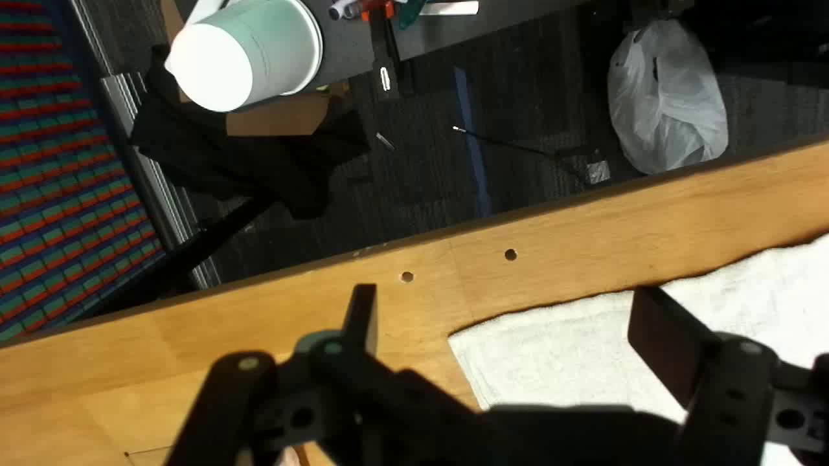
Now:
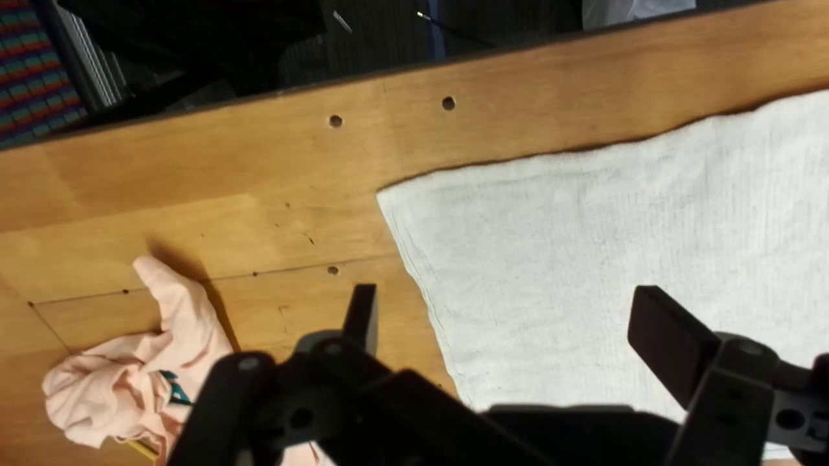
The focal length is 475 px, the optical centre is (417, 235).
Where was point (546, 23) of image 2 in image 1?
[576, 124]
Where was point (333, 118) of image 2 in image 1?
[405, 274]
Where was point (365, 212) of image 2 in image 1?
[438, 355]
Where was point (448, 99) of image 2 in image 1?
[510, 251]
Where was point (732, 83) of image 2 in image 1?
[783, 219]
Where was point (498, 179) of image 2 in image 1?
[564, 318]
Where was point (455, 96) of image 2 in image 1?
[516, 248]
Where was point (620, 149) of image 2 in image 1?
[681, 284]
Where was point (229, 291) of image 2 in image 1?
hidden
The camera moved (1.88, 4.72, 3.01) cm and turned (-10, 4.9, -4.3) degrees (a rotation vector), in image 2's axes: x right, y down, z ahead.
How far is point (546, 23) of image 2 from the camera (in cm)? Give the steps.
Match in image 1: (576, 124)
Lens distortion: small
Without the rotation = (576, 124) rotated by (10, -4.9, 4.3) degrees = (551, 48)
Disparity in y = 48 − 23 = 25 px
Pixels from centre = 48 − 235 = -187 px
Depth = (focal length × move down − pixels from centre × move ahead) ÷ disparity = (475 × 4.72 − (-187) × 3.01) ÷ 25 = (2242 − (-562.87)) ÷ 25 = 2804.87 ÷ 25 = 112.2 cm
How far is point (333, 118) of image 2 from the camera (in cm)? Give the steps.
Match in image 1: (405, 274)
Lens distortion: small
Without the rotation = (405, 274) rotated by (10, -4.9, 4.3) degrees = (364, 188)
Disparity in y = 188 − 118 = 70 px
Pixels from centre = 188 − 235 = -47 px
Depth = (focal length × move down − pixels from centre × move ahead) ÷ disparity = (475 × 4.72 − (-47) × 3.01) ÷ 70 = (2242 − (-141.47)) ÷ 70 = 2383.47 ÷ 70 = 34.0 cm
